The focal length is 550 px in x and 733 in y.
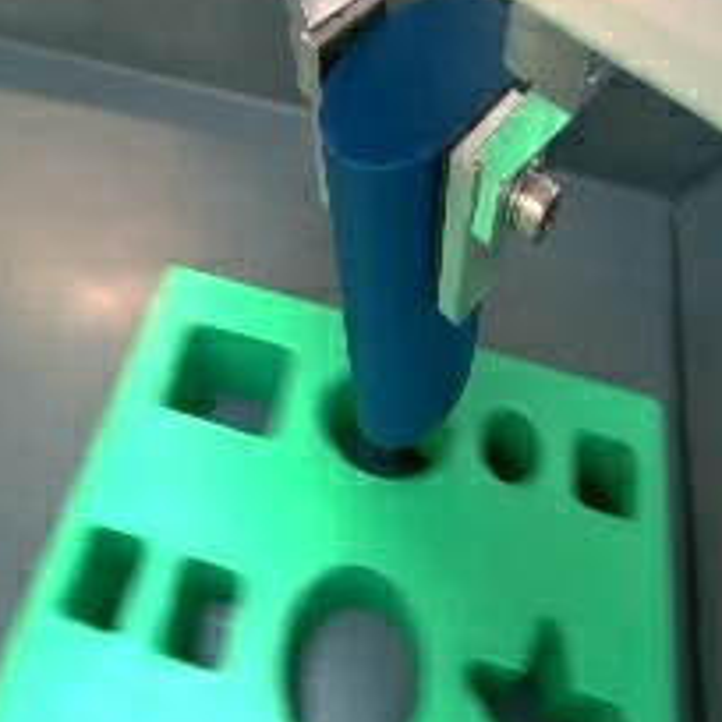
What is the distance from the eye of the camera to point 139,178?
365mm

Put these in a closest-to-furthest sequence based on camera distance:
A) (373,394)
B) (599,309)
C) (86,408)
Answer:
1. (373,394)
2. (86,408)
3. (599,309)

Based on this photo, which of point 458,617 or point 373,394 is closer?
point 373,394

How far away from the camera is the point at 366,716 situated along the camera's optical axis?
237mm

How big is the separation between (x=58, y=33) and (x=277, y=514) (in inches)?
13.86

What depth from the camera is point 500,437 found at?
252 millimetres

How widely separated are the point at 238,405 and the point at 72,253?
5.43 inches

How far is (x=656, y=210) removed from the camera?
354mm

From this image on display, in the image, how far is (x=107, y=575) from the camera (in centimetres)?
23.6

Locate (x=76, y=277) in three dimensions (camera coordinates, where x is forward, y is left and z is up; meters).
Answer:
(0.332, 0.170, 0.037)

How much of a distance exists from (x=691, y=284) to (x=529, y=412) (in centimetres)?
15.0

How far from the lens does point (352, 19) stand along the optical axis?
0.13 metres

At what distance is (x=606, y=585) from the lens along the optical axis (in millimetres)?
210

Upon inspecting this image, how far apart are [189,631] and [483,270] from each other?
0.584 feet

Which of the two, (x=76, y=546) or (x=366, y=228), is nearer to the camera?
(x=366, y=228)

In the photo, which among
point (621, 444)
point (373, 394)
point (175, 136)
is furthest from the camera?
point (175, 136)

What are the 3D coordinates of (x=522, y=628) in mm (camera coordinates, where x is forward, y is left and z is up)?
(204, -60, -74)

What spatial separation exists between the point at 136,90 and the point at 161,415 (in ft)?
0.80

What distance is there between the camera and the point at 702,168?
1.096ft

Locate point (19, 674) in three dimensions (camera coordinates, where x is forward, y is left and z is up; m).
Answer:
(0.198, 0.120, -0.083)

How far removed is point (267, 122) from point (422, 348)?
0.27 meters

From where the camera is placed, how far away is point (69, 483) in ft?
0.92

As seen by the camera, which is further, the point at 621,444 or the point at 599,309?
the point at 599,309
